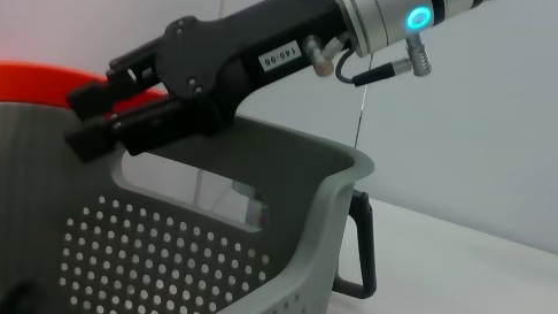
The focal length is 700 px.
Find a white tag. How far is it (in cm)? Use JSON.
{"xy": [281, 58], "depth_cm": 38.1}
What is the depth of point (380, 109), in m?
0.96
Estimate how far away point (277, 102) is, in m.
1.00
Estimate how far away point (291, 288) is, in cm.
27.0
